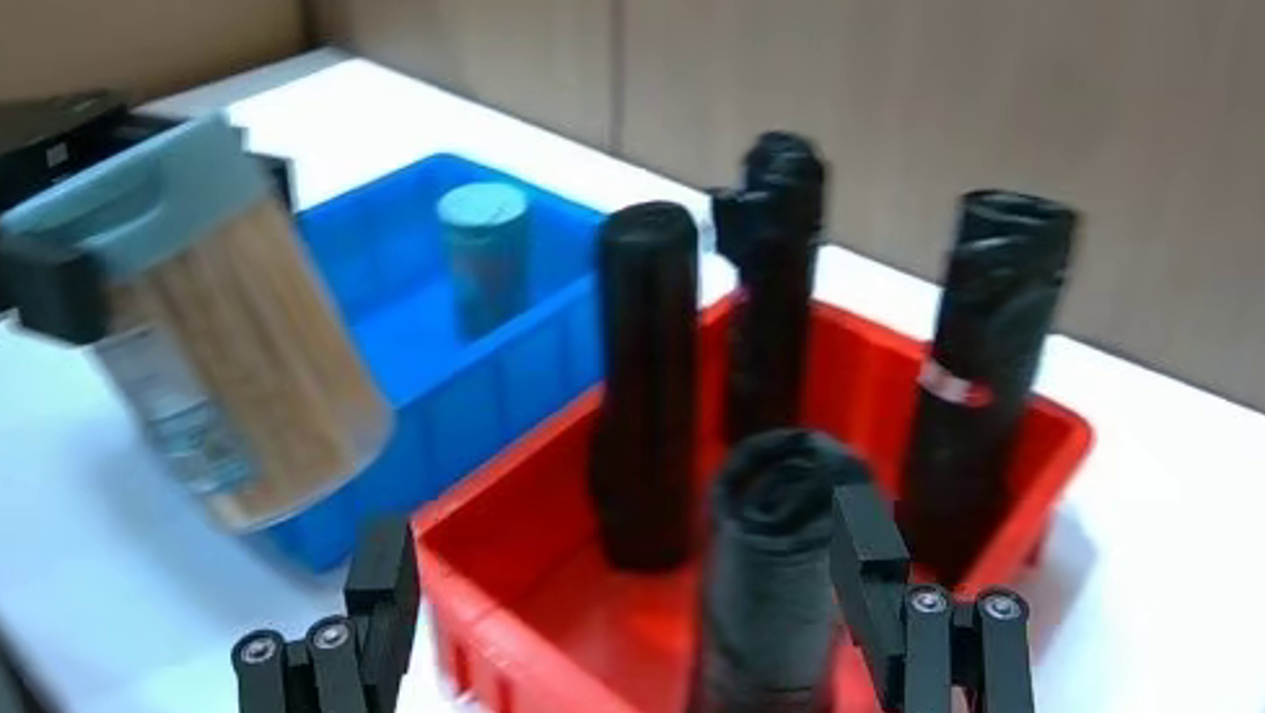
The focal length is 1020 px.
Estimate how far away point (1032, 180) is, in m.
0.574
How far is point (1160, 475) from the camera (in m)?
0.498
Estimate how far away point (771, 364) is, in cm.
47.4
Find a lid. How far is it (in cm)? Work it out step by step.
Location: (151, 198)
Edge pixels: (107, 159), (162, 259)
Span in the image = sqrt((162 - 107)**2 + (259 - 159)**2) = 114 px
True span ~ 2.1 cm
Depth = focal length * true span / span in the image = 1020 * 2.1 / 114 = 18.8 cm
